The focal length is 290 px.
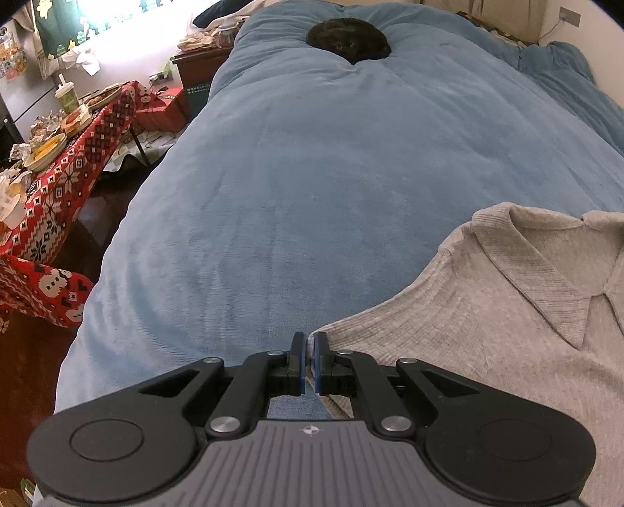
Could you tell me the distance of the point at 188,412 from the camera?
0.212 feet

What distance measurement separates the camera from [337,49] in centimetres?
65.4

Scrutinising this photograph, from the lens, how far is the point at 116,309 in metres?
0.26

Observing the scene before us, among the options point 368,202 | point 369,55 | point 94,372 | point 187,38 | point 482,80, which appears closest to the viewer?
point 94,372

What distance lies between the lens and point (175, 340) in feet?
0.74

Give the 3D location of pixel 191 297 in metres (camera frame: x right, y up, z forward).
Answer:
(-0.109, -0.024, 0.247)

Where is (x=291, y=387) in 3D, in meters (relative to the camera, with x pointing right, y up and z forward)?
(-0.007, -0.041, 0.097)

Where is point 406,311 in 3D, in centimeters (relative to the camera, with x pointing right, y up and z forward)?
(6.5, -2.8, 19.3)

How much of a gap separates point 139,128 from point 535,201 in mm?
1789

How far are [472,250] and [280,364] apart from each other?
205 millimetres

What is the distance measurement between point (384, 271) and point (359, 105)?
0.32 metres

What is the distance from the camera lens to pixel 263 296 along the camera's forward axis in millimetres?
241

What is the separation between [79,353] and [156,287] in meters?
0.12

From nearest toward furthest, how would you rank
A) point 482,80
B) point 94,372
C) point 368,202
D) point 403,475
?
point 403,475 < point 94,372 < point 368,202 < point 482,80

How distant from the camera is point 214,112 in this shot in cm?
46.0

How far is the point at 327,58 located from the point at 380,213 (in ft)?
1.86

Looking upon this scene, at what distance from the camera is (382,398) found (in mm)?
71

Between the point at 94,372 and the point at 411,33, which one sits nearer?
the point at 94,372

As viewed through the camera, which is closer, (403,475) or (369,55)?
(403,475)

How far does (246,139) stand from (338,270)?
0.25 m

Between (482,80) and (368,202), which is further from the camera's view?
(482,80)

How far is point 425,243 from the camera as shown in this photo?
26.9 cm

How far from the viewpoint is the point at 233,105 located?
0.45 metres
